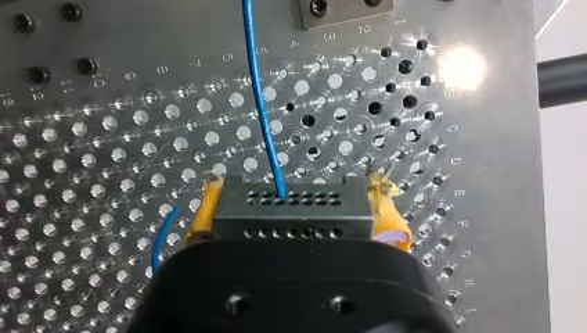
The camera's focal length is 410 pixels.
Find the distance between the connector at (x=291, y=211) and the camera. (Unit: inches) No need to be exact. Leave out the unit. 4
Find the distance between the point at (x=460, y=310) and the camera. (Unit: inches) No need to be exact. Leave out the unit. 11
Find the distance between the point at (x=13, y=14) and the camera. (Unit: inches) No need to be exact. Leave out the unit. 10
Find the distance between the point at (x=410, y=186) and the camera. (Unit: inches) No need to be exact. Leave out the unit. 10
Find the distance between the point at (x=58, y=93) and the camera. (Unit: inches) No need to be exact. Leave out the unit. 10
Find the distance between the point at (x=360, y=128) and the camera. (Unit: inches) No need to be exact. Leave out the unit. 10
